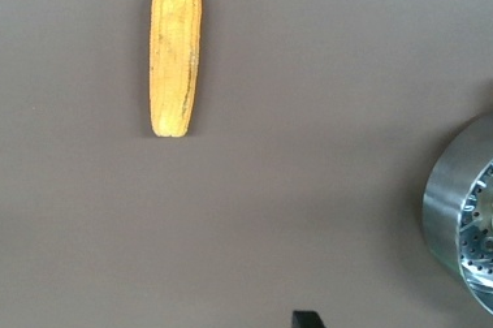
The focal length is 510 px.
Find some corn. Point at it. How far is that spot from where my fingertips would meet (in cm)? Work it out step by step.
Where the fingertips would meet: pixel (148, 322), depth ≈ 16.4 cm
Corn: pixel (176, 0), depth ≈ 48.7 cm
Ahead = object depth − fingertip depth = 48.7 − 16.4 = 32.3 cm
Right of the fingertips ≈ 0.6 cm
Down from the fingertips ≈ -19.3 cm
Straight-line distance = √(ahead² + right² + down²) = √(32.3² + 0.6² + (-19.3)²) = 37.6 cm
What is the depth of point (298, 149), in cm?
56.7
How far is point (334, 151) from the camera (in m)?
0.568
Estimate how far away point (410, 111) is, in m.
0.559
